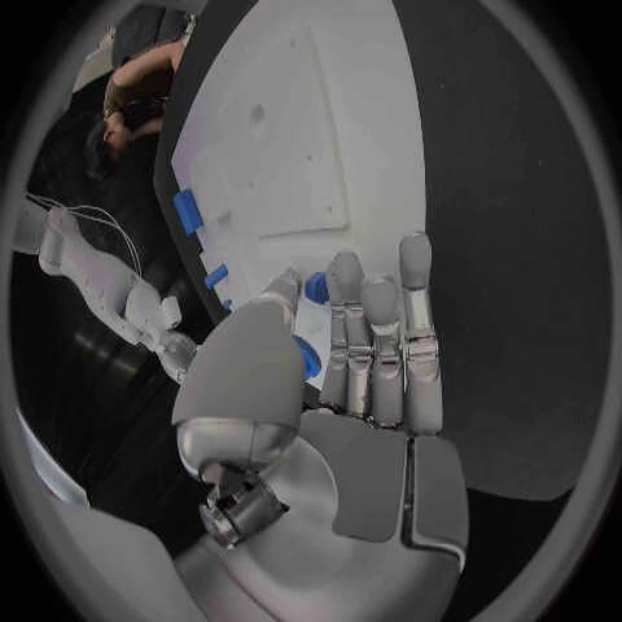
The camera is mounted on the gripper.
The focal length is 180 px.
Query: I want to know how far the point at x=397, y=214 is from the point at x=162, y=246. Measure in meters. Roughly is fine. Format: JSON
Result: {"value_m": 1.29}
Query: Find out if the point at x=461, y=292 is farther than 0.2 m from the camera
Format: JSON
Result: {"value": false}
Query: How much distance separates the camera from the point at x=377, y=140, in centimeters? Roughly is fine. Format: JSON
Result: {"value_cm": 8}
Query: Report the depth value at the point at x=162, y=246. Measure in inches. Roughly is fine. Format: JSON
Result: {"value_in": 33}
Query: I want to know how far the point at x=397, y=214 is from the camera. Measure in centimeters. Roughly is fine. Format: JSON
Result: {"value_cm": 9}
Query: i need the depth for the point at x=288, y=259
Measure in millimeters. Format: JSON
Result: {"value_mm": 167}
